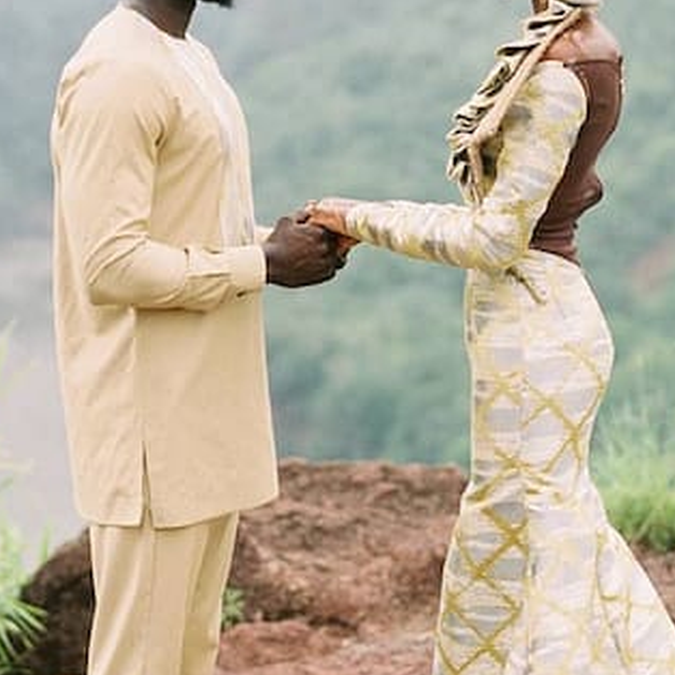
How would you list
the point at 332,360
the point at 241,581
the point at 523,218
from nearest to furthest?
1. the point at 523,218
2. the point at 241,581
3. the point at 332,360

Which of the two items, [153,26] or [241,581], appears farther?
[241,581]

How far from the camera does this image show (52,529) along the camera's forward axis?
26.1 ft

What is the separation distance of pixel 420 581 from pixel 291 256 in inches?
151

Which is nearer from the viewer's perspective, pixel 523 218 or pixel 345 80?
pixel 523 218

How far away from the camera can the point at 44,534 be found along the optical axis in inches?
307

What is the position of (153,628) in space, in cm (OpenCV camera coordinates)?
(-34, 54, 409)

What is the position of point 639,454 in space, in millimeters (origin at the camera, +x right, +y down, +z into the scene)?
(1194, 463, 8752)

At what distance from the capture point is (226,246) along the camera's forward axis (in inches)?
164

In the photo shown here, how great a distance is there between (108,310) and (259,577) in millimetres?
3548

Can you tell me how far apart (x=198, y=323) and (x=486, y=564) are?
68cm

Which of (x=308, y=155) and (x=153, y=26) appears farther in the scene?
(x=308, y=155)

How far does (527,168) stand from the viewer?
383 cm

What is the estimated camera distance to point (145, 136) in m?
3.96

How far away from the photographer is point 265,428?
4230mm

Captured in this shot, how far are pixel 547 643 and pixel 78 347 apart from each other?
1.02 m

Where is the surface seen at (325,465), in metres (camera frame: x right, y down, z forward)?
(-0.05, 0.51, 8.81)

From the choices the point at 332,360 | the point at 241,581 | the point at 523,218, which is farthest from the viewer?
the point at 332,360

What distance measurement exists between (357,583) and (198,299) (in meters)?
3.75

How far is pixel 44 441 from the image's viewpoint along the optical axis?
8319 mm

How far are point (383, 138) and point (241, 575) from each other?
17.5ft

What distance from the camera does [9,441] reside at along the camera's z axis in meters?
7.55

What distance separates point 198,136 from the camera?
403 centimetres
